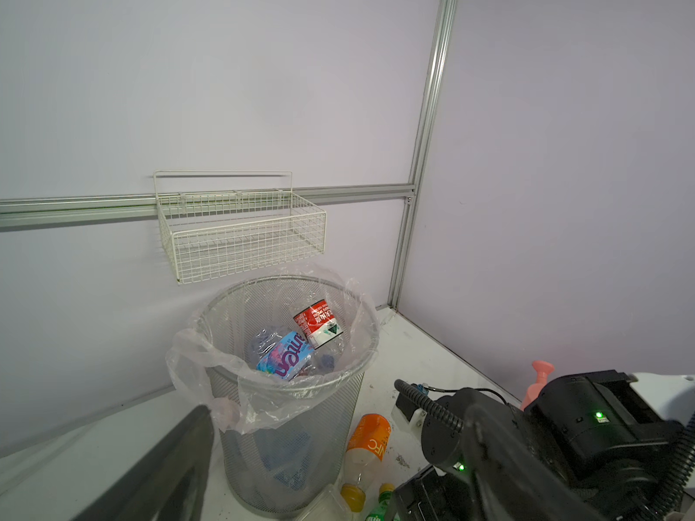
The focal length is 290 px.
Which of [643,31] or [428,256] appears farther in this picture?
[428,256]

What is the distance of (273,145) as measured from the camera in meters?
0.606

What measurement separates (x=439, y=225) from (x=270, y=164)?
1.742 feet

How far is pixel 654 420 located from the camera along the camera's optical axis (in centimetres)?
23.0

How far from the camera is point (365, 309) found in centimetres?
47.3

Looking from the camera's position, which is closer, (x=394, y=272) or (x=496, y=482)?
(x=496, y=482)

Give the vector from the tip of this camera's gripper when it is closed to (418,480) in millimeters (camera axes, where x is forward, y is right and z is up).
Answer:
(232, 81, -176)

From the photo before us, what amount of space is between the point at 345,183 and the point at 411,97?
0.955 ft

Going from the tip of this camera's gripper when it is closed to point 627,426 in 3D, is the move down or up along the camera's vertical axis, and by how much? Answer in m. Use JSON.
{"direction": "down", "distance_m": 0.068}

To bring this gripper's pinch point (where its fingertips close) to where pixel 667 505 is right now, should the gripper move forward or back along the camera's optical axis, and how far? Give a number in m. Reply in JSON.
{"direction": "forward", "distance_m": 0.121}

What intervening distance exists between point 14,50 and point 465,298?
3.245ft

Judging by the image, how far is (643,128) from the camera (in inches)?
20.90

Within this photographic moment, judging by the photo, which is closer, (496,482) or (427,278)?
(496,482)

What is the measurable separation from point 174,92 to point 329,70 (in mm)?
311

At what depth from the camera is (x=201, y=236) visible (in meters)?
0.580

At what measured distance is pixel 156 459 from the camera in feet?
0.231

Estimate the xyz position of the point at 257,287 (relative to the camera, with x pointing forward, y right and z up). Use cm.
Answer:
(53.1, -16.4, -4.5)

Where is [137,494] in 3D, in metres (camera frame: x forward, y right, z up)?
(0.062, -0.045, -0.046)

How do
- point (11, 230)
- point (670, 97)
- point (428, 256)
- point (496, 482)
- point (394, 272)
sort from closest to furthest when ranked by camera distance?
point (496, 482) < point (11, 230) < point (670, 97) < point (428, 256) < point (394, 272)

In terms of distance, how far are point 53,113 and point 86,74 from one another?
69 millimetres

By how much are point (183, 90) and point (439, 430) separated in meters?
0.580

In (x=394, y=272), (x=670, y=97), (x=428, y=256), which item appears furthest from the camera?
(x=394, y=272)

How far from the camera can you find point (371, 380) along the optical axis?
2.412 feet

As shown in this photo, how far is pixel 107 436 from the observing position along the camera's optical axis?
0.536 meters

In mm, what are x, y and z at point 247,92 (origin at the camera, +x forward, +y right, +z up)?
(539, -186, 293)

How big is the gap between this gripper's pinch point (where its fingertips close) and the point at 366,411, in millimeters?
620

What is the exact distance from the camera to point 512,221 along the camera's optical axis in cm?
73.1
